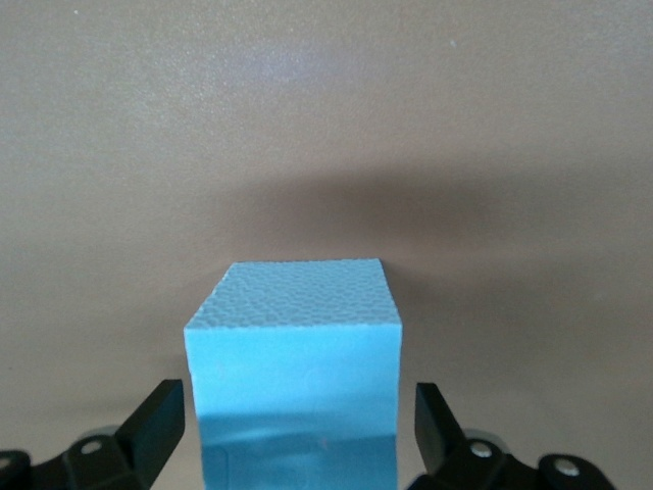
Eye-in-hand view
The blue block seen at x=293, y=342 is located 7 centimetres from the end effector's fingertips.
